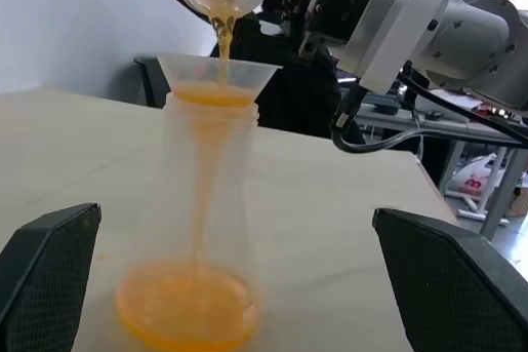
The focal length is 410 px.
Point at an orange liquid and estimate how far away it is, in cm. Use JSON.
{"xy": [167, 316], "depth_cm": 23.5}
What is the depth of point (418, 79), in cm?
26.8
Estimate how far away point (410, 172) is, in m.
0.626
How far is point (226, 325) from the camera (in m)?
0.235
